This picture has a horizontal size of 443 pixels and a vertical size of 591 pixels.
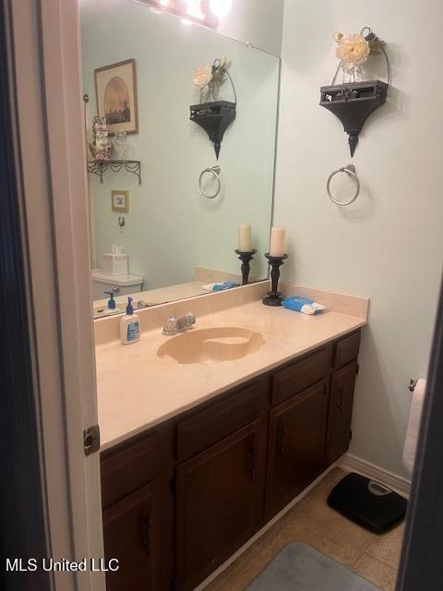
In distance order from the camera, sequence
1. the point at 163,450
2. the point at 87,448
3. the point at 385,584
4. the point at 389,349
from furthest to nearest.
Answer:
the point at 389,349 → the point at 385,584 → the point at 163,450 → the point at 87,448

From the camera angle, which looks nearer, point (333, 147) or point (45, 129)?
point (45, 129)

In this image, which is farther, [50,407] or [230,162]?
[230,162]

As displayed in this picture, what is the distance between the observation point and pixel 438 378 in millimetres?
369

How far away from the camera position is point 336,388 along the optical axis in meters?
2.04

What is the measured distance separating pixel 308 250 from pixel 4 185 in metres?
1.74

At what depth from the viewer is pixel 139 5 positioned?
1.68 meters

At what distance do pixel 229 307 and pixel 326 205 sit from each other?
70cm

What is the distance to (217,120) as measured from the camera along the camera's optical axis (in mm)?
2090

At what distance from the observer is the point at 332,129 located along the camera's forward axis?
2.05 m

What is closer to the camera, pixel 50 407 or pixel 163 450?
pixel 50 407

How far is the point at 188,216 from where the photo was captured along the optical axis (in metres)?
2.15

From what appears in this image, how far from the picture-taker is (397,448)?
2.11 m

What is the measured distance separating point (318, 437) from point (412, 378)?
511mm

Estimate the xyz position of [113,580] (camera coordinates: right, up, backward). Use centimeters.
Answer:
(-29, -77, -117)

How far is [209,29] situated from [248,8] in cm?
25

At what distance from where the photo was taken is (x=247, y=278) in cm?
236

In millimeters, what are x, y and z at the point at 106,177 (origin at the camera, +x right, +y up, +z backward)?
(-466, 477, -1765)

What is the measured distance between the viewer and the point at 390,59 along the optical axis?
6.02 feet

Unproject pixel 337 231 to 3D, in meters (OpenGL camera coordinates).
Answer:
(0.57, 0.31, -2.13)

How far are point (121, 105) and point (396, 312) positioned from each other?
1.49 m

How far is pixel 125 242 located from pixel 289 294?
95cm

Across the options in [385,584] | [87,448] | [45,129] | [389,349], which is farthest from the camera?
[389,349]
